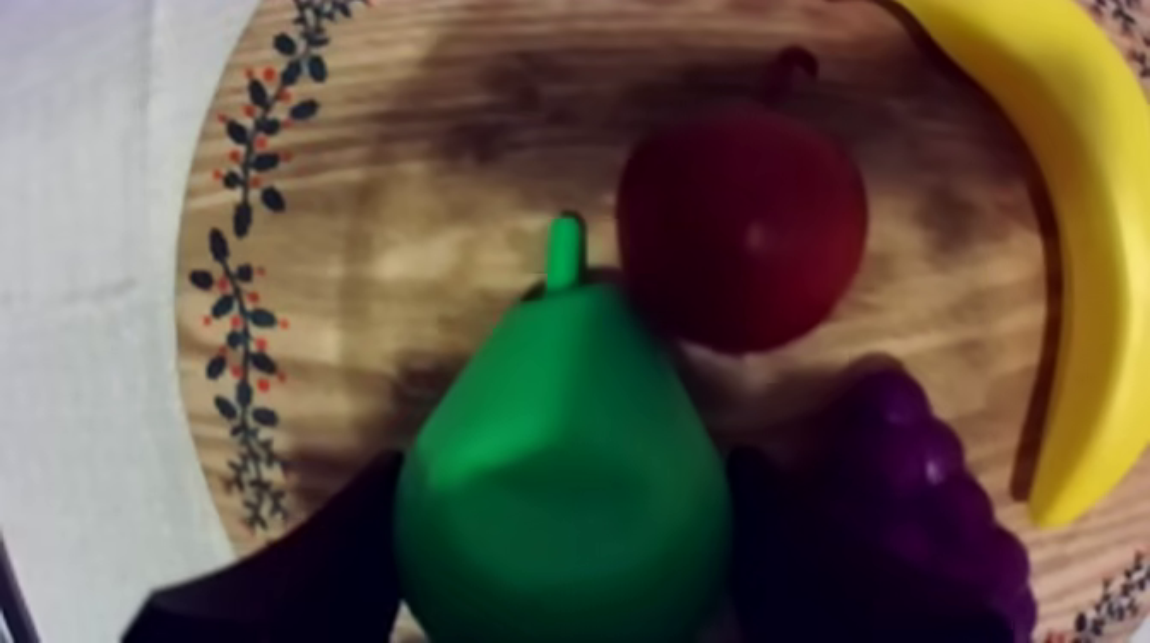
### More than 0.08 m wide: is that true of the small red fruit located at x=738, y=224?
no

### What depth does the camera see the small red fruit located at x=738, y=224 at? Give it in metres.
0.10 m

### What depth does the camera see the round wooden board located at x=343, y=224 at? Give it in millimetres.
143 mm

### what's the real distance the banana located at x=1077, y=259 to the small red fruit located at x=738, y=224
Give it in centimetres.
9 cm

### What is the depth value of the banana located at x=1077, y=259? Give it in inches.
5 in

